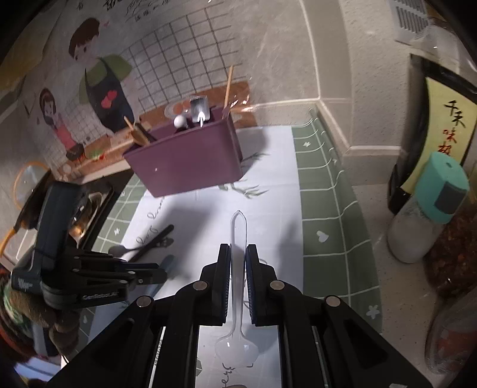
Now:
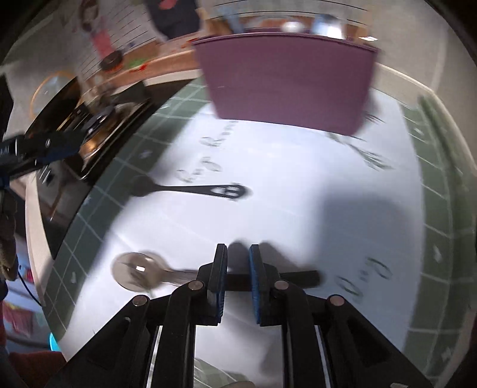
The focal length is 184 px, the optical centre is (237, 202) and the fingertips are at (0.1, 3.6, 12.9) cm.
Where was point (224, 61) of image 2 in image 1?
[143, 164]
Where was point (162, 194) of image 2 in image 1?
[130, 254]
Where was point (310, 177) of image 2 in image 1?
[206, 221]
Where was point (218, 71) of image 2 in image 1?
[145, 170]
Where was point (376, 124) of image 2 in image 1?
[260, 161]
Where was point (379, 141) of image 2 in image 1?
[259, 175]
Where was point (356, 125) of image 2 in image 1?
[238, 173]
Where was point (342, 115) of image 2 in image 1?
[221, 171]
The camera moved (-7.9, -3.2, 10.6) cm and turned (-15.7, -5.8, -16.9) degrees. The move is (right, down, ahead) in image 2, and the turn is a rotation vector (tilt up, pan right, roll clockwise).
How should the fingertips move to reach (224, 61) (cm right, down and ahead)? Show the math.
In image 1: (143, 164)
Lens distortion: too large to triangulate
Depth: about 14.2 cm
Right of the camera: about -1.4 cm
Down from the camera: about -14.0 cm
Offset = (right, down, depth) - fingertips = (-1.4, -14.0, 14.2) - (0.1, 3.6, 12.9) = (-1.5, -17.6, 1.3) cm
Between the fingers? no
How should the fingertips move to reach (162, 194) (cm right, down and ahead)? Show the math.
In image 1: (130, 254)
Lens distortion: too large to triangulate
Depth: about 17.4 cm
Right of the camera: about -7.6 cm
Down from the camera: about -0.8 cm
Offset = (right, down, depth) - fingertips = (-7.6, -0.8, 17.4) - (0.1, 3.6, 12.9) = (-7.7, -4.4, 4.5) cm
Between the fingers? no
